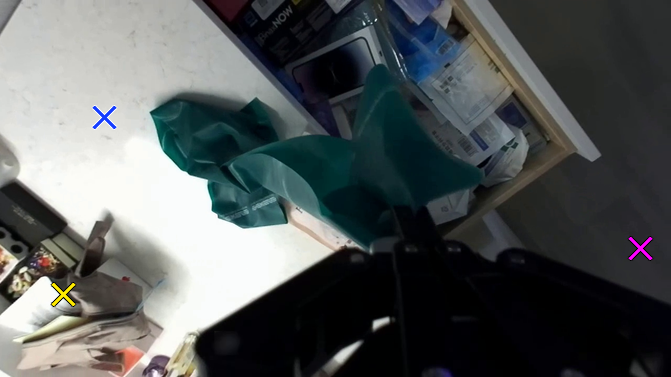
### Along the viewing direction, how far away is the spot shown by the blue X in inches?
24.2

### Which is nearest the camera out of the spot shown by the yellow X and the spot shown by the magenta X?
spot shown by the yellow X

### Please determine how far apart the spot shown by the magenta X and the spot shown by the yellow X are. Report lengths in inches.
80.1

